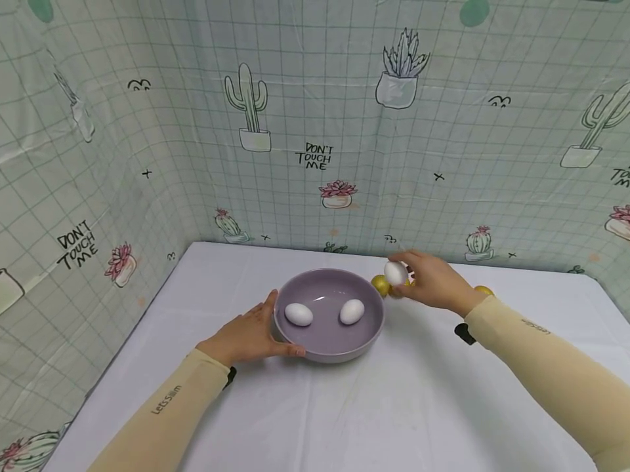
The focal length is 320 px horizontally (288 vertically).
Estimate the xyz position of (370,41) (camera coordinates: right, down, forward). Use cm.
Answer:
(8.3, -32.3, 47.7)

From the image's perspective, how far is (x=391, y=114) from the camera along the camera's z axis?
0.56m

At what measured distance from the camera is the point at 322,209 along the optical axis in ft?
2.39

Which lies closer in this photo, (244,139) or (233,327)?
(233,327)

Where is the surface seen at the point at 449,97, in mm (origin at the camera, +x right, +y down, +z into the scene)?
(226, -258, 532)

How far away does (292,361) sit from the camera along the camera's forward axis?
1.905 ft

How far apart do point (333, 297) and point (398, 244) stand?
26.0 centimetres

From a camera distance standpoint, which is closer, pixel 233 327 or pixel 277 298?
pixel 233 327

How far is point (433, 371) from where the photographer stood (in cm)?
57.3

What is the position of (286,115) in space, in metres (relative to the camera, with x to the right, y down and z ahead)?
(-0.049, -0.234, 0.559)

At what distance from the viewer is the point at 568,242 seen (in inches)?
29.08

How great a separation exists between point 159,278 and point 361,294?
42.0 centimetres

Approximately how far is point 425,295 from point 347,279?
0.587 ft

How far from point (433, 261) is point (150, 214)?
54.4cm

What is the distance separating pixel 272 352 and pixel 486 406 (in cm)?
37.7

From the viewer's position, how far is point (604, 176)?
60.9 centimetres

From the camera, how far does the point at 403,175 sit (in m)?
0.66

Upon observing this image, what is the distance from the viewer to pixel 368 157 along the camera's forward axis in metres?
0.63

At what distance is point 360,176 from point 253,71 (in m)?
0.29

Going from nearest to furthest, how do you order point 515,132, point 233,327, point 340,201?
point 233,327, point 515,132, point 340,201

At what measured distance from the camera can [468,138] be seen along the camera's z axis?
583 millimetres

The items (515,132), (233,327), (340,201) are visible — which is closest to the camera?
(233,327)
